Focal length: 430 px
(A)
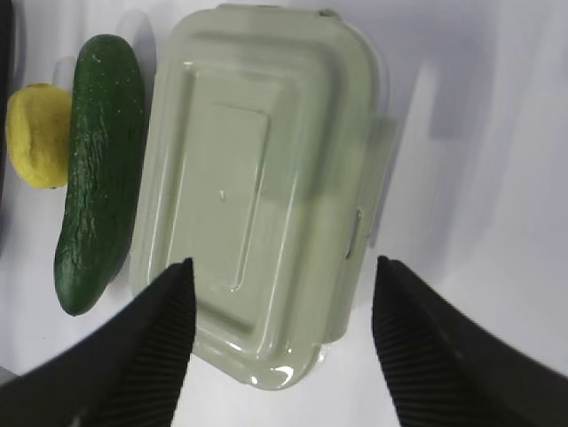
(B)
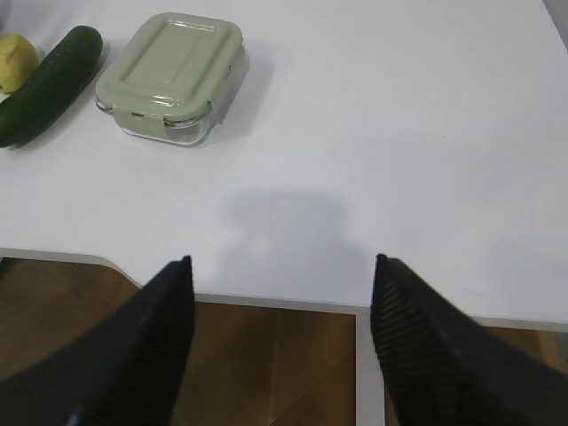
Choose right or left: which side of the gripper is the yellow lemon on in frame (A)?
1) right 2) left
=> 2
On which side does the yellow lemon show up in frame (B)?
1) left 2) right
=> 1
